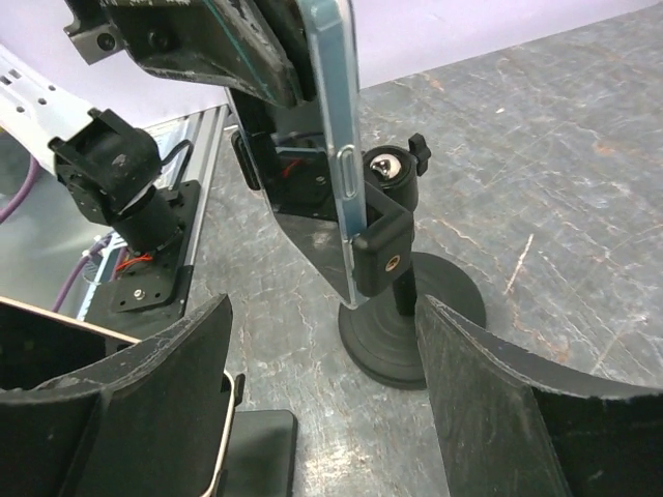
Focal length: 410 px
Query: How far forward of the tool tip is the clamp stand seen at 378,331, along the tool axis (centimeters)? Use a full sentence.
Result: Only counting the approach direction, the clamp stand seen at 378,331 is forward of the fingertip plane by 7.4 centimeters.
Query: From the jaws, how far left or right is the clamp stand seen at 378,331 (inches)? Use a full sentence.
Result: Lining my fingers up with the clamp stand seen at 378,331 takes a sideways move of 1.6 inches to the right.
